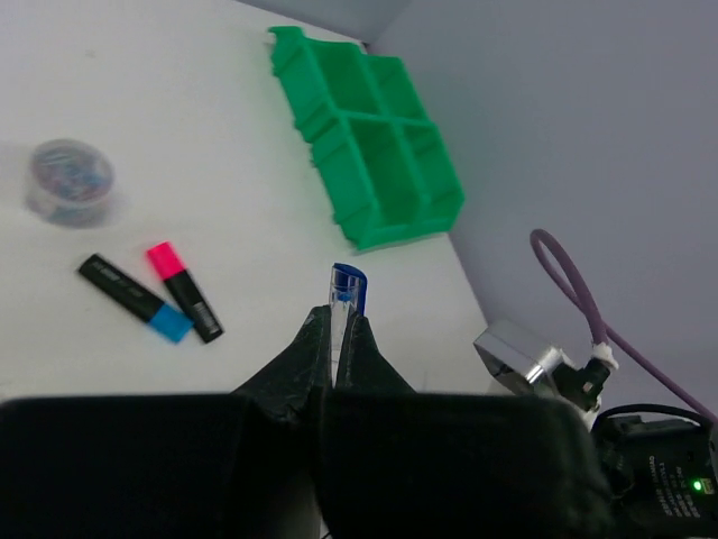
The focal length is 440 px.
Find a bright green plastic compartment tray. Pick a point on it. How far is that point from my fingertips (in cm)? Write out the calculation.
Where the fingertips would meet: pixel (341, 322), depth ~ 14.9 cm
Bright green plastic compartment tray: pixel (379, 156), depth ~ 67.6 cm
Ahead = object depth - fingertip depth = 67.6 - 14.9 = 52.7 cm
Right of the fingertips ~ 3.8 cm
Down from the fingertips ~ -19.6 cm
Straight-line distance = sqrt(ahead**2 + right**2 + down**2) = sqrt(52.7**2 + 3.8**2 + (-19.6)**2) = 56.4 cm
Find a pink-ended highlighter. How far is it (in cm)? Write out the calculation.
Location: (181, 285)
Edges: (156, 245), (214, 338)
Apparent span = sqrt((214 - 156)**2 + (338 - 245)**2) = 110 px
Physical span ~ 10.4 cm
Distance = focal length * physical span / apparent span = 440 * 10.4 / 110 = 41.6 cm
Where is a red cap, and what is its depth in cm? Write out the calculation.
Location: (163, 257)
Edges: (156, 245), (174, 275)
Apparent span = sqrt((174 - 156)**2 + (275 - 245)**2) = 35 px
Physical span ~ 3.3 cm
Distance = focal length * physical span / apparent span = 440 * 3.3 / 35 = 41.5 cm
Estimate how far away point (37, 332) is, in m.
0.34
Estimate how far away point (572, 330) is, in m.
0.74
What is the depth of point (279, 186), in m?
0.57
